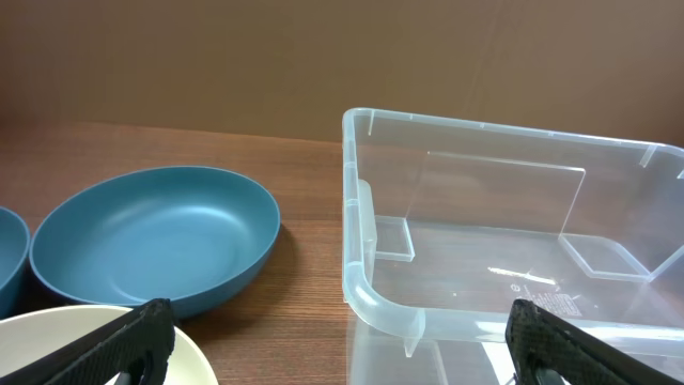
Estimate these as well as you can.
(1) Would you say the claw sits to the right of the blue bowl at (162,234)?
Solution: Yes
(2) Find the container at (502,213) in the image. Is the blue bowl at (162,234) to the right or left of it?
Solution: left
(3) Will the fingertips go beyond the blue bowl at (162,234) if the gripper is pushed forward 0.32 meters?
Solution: Yes
